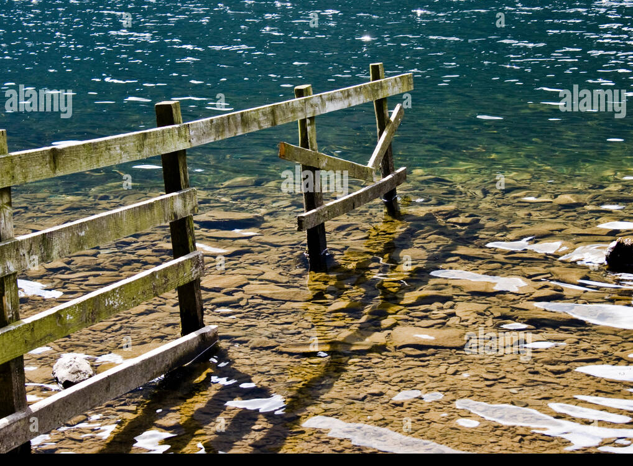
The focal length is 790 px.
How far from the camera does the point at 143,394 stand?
7101 mm

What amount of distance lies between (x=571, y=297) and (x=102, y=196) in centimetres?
877

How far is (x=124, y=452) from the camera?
19.9ft

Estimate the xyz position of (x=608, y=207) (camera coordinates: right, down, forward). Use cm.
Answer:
(461, -40, 1243)

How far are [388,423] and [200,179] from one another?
32.6 feet

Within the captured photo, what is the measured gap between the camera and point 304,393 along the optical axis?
6.99 meters

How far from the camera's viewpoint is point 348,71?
2751 cm

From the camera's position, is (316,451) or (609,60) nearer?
(316,451)

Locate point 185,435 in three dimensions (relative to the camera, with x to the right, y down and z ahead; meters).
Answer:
(-1.04, 1.61, 6.31)

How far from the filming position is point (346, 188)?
1483 centimetres

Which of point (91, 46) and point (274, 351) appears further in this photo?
point (91, 46)

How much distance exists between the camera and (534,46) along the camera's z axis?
30.4m

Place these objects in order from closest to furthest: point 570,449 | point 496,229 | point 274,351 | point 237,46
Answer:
1. point 570,449
2. point 274,351
3. point 496,229
4. point 237,46

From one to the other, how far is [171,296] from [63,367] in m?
2.52

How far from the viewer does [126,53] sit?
3245cm

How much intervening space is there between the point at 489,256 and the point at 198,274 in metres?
4.28

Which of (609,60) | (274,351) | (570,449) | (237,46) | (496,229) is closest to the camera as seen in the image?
(570,449)

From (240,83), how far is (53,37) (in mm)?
14539

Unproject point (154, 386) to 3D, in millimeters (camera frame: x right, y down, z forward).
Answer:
(-1488, 1404, 7264)

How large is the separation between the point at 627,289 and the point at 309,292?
3654 millimetres

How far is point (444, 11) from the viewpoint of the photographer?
39723 millimetres

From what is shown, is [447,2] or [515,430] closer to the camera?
[515,430]

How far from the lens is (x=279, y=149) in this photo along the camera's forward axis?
933 cm
